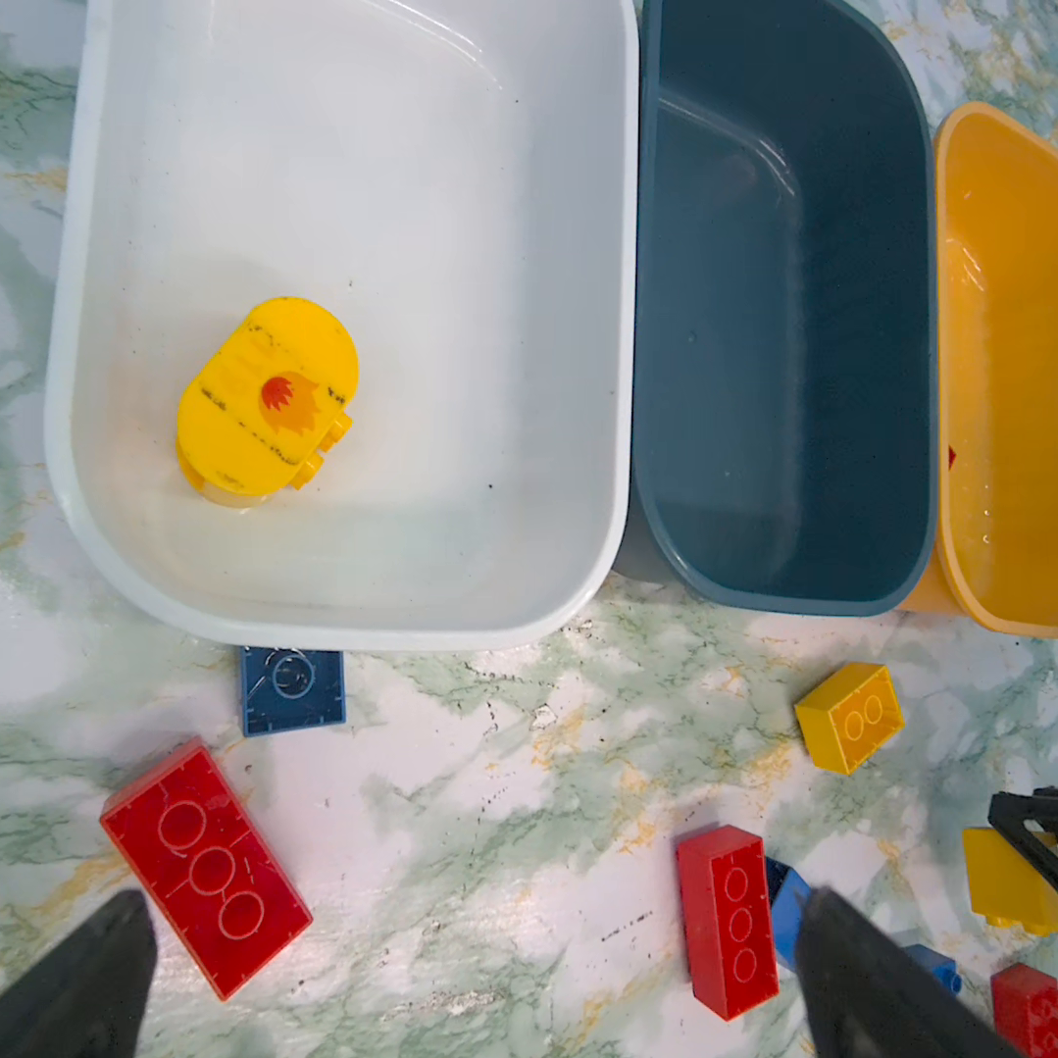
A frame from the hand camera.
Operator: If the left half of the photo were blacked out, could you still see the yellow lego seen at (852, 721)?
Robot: yes
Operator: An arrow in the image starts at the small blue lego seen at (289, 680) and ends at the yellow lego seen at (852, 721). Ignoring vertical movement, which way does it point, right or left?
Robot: right
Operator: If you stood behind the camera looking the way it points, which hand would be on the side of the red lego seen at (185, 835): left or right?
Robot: left
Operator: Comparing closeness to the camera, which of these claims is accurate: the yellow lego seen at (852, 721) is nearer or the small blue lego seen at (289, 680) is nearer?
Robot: the small blue lego is nearer
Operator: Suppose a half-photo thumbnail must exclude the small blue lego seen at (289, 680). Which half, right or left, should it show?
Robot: right
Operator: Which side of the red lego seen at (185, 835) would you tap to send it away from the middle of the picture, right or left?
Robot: right
